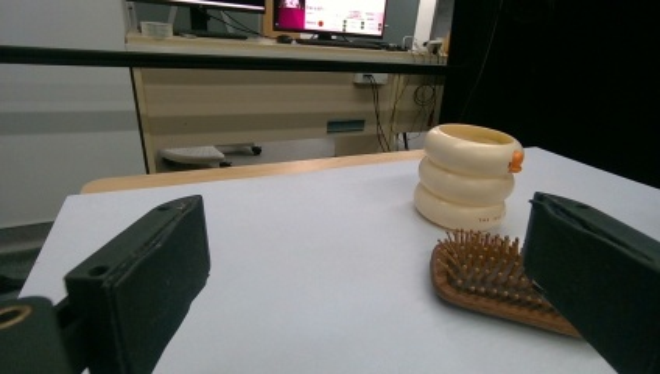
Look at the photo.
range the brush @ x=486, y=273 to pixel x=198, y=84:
134 cm.
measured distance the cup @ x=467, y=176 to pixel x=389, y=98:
149 cm.
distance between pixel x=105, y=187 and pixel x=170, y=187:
11 cm.
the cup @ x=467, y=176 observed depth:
34 cm.
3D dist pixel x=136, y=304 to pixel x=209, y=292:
21 cm.
